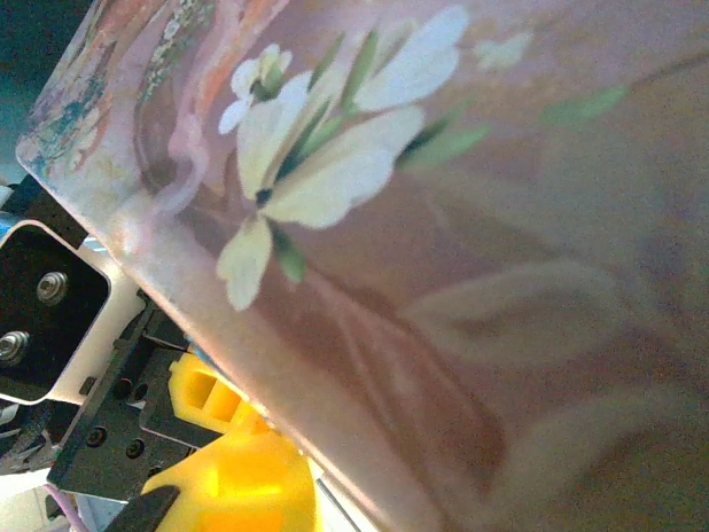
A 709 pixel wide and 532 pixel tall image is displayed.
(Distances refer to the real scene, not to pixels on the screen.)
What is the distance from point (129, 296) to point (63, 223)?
0.126ft

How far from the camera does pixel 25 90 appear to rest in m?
0.51

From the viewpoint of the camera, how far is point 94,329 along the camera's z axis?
0.482 feet

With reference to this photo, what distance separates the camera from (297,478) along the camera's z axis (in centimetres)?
6.9

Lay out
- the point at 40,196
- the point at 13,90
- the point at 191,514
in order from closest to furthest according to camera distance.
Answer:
the point at 191,514 → the point at 40,196 → the point at 13,90

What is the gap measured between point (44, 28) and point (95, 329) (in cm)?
52.8

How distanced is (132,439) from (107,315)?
43mm

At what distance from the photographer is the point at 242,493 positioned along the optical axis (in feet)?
0.20

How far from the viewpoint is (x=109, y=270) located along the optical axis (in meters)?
0.14

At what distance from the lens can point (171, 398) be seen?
5.52 inches

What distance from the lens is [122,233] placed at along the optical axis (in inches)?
3.65

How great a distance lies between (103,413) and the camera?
0.14 m

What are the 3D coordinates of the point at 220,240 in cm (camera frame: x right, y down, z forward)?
(-2.4, -0.5, 8.0)

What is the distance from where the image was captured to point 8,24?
484 millimetres

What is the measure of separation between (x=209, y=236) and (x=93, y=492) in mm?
114

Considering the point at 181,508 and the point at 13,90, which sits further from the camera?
the point at 13,90

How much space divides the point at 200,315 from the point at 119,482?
10.8cm

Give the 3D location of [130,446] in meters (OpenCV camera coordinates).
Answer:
(-0.076, 0.061, 0.149)

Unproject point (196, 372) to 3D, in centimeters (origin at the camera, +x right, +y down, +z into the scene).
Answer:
(-5.0, 3.4, 14.2)

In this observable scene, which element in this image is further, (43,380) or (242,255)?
(43,380)

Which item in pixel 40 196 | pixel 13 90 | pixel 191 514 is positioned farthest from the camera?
pixel 13 90
